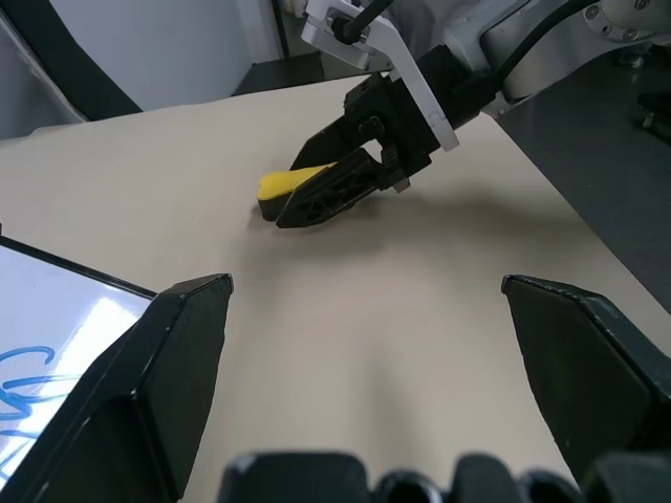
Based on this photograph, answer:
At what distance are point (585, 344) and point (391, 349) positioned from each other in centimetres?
14.5

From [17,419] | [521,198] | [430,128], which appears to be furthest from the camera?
[521,198]

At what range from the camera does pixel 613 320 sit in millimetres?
68

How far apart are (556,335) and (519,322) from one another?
18 mm

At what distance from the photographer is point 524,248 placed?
0.26m

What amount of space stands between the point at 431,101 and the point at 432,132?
19 mm

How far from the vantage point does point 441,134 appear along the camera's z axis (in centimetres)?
23.4

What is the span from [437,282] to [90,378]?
0.21m

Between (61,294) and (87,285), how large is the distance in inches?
0.40

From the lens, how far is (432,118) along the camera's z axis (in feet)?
0.75

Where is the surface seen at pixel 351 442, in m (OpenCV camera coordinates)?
(0.008, 0.082, 0.176)

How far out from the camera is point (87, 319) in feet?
0.52

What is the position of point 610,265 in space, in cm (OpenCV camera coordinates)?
(16.3, 0.6, 23.7)

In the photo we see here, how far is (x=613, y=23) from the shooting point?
0.21 meters

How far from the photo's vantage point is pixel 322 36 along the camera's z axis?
8.25 inches

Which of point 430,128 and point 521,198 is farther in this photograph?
point 521,198

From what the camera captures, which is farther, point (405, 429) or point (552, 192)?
point (552, 192)

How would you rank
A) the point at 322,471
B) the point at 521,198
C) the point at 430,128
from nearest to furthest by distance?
the point at 322,471 → the point at 430,128 → the point at 521,198

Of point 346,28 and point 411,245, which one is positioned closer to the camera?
point 346,28

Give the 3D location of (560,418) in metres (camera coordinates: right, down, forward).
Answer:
(0.044, 0.032, 0.078)

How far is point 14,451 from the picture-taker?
0.12 metres

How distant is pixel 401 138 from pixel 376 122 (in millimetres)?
18

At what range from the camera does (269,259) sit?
11.34 inches
